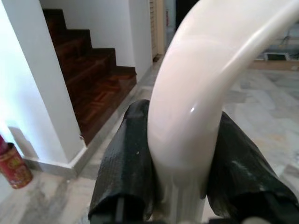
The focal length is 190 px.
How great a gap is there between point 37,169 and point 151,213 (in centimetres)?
119.0

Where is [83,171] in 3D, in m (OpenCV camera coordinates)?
(-0.352, 0.341, 1.009)

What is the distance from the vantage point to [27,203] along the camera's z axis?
0.871m

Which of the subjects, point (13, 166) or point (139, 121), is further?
point (13, 166)

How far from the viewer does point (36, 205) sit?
862 mm

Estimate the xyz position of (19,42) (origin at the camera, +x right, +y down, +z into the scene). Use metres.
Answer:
(-0.442, -0.224, 0.641)

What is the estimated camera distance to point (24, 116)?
32.60 inches

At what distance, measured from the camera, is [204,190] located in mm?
66

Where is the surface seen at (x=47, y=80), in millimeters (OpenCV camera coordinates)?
(-416, -112, 767)

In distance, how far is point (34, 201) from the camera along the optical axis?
34.49 inches

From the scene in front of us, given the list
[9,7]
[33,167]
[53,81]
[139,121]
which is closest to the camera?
[139,121]

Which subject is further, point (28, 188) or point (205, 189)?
point (28, 188)

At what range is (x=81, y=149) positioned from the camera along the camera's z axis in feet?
3.320

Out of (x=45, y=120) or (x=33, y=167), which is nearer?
(x=45, y=120)

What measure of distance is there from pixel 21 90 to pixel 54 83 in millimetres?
121

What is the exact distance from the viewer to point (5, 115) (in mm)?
867

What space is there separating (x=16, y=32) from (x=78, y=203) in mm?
735

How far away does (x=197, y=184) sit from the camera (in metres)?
0.062

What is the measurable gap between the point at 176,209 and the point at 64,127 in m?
0.907

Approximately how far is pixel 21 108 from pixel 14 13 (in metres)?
0.385

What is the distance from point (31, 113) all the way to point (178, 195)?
905mm

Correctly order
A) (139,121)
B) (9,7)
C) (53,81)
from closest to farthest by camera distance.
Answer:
(139,121) < (9,7) < (53,81)

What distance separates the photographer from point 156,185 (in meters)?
0.063
